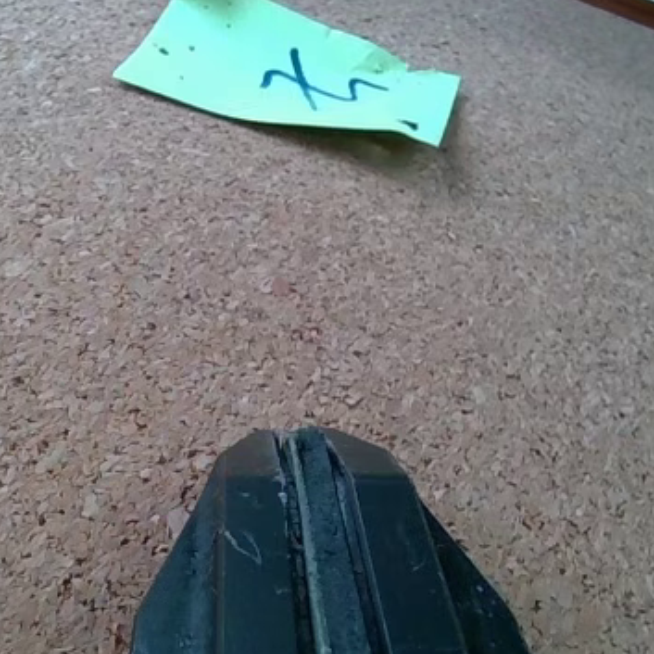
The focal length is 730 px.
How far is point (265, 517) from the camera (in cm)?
7.4
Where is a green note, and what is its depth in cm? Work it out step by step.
Location: (225, 52)
Endpoints: (160, 18), (447, 119)
Apparent size = sqrt((447 - 160)^2 + (119 - 18)^2) = 304 px
Actual size: about 7.7 cm
Distance from the camera = focal length * actual size / apparent size = 730 * 7.7 / 304 = 18.5 cm
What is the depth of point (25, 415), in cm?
10.7
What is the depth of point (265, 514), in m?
0.075
